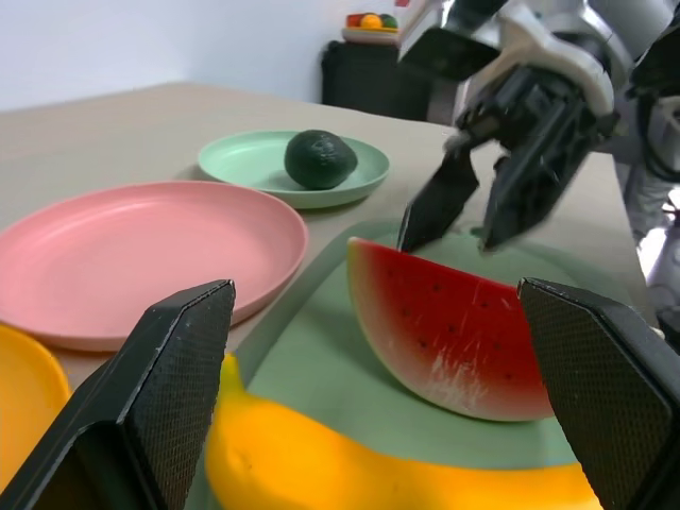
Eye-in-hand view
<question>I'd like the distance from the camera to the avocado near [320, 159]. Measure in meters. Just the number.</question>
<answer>0.379</answer>
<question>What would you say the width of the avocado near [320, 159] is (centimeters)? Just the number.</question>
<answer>6.0</answer>
